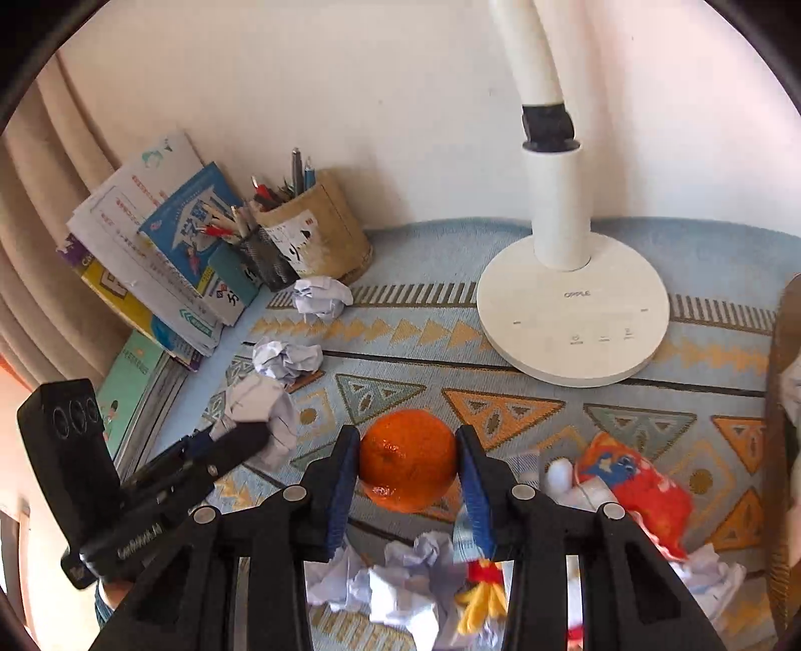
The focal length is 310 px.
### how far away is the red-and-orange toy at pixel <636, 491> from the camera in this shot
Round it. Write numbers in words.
Four inches

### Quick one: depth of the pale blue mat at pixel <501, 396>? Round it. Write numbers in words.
Eight inches

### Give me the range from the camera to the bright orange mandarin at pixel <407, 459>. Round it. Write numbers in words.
Four inches

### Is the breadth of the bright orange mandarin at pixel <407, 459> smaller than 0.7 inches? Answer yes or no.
No

